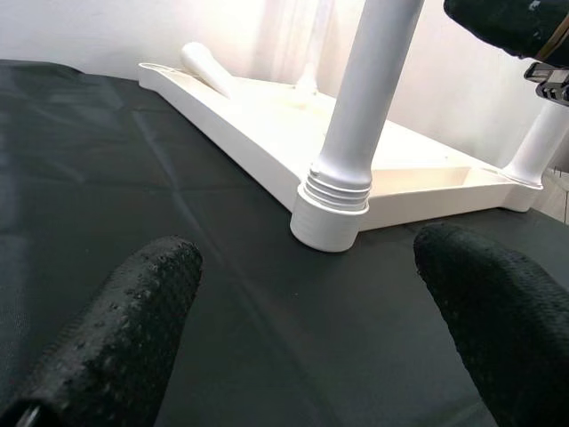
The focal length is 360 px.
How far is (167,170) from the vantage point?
312mm

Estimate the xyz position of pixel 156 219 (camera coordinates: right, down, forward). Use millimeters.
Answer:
(-85, 2, 235)

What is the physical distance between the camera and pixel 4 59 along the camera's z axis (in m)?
0.53

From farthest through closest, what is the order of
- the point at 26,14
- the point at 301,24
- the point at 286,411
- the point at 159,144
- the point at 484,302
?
the point at 301,24, the point at 26,14, the point at 159,144, the point at 286,411, the point at 484,302

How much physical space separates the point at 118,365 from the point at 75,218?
18.6 centimetres

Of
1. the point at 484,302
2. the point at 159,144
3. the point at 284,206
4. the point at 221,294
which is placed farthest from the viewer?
the point at 159,144

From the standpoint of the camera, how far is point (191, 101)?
0.46 metres

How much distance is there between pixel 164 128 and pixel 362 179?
270 mm

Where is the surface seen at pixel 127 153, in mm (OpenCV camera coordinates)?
(-144, -56, 324)

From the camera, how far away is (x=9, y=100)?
0.37m

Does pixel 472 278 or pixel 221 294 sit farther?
pixel 221 294

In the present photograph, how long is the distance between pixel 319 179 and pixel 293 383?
0.14 m

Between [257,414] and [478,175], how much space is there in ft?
1.45

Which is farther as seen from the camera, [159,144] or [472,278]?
[159,144]

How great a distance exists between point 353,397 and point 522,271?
0.342 feet

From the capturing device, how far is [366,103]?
0.23 m

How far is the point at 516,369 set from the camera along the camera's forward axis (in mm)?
64

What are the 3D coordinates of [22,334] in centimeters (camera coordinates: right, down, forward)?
(-10.1, 4.5, 13.7)

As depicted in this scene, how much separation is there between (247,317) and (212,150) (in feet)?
0.83

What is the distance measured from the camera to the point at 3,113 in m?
0.33

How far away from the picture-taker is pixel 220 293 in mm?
187

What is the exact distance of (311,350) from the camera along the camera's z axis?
167 millimetres

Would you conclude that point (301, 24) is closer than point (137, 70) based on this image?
No
